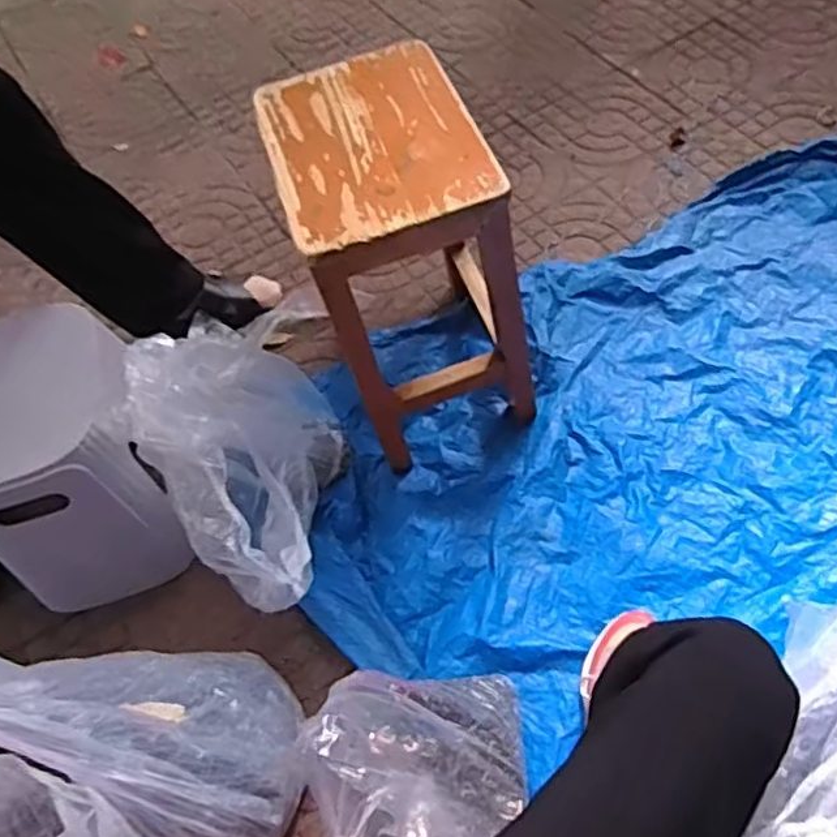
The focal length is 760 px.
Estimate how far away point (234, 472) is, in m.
0.854
